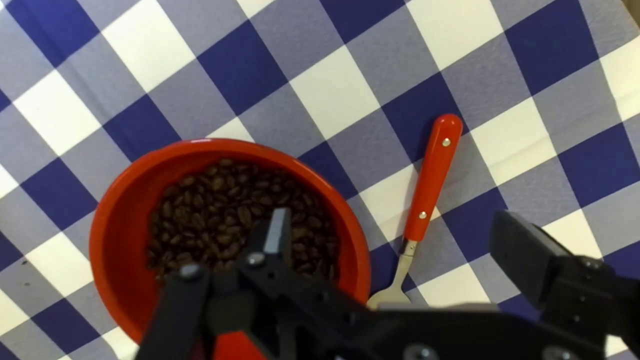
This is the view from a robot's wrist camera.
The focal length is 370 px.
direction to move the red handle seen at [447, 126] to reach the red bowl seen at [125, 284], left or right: left
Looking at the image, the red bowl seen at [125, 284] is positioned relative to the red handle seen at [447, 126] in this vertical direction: down.
